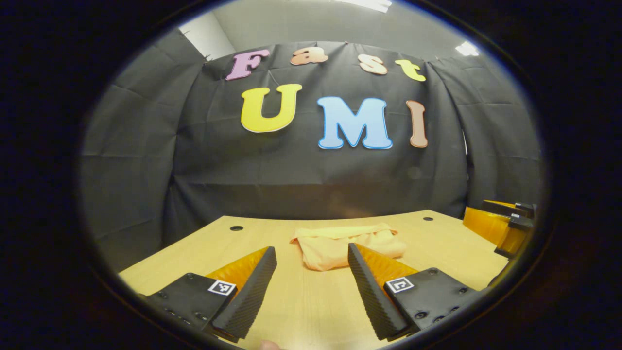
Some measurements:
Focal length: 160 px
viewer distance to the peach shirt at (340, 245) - 43.6 cm
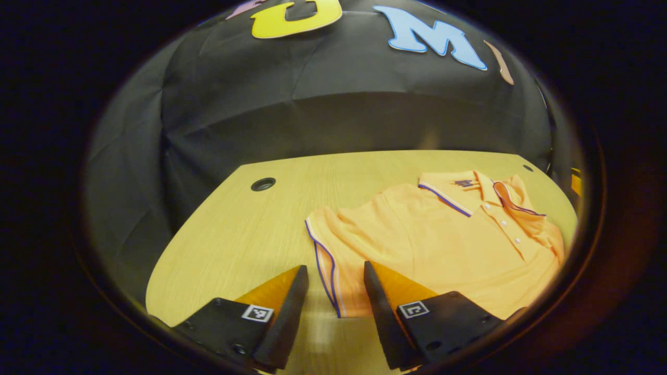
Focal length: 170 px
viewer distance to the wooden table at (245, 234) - 22.1 cm
